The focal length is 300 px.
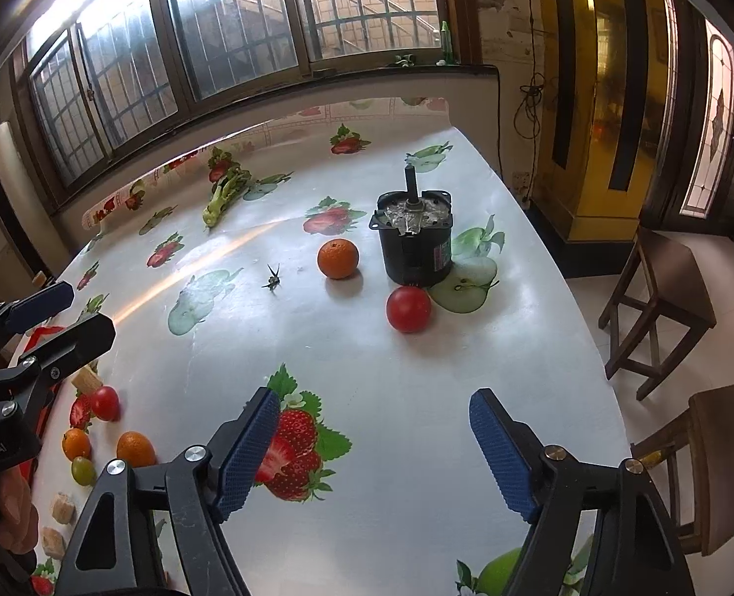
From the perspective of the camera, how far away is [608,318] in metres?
0.923

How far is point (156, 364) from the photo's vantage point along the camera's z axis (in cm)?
23.5

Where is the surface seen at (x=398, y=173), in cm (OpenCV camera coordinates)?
(4.4, -17.9, 40.9)

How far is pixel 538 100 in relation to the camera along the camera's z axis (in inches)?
37.32

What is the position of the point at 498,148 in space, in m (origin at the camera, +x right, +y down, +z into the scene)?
(0.582, -0.677, 1.158)

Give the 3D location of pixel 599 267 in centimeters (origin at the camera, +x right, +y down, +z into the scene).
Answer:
(108.2, -15.6, 110.9)

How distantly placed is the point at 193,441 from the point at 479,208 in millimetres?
320

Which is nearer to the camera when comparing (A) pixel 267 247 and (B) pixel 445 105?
(A) pixel 267 247

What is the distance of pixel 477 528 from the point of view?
0.118 m

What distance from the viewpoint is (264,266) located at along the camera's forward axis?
30.3 centimetres

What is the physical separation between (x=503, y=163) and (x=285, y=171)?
1116 mm

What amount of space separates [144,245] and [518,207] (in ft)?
1.842

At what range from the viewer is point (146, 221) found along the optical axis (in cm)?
51.7

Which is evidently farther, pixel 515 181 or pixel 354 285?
pixel 515 181

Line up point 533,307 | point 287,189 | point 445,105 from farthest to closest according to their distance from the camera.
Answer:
point 445,105 > point 287,189 > point 533,307

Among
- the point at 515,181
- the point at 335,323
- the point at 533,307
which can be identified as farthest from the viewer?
the point at 515,181

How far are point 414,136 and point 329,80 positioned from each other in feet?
2.549

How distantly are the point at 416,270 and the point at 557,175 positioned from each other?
1234mm

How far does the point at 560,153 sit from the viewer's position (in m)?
0.979

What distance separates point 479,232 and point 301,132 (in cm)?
44.0

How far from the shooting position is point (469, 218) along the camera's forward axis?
279mm

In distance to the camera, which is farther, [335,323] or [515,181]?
[515,181]

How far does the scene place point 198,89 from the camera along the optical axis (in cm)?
106.5
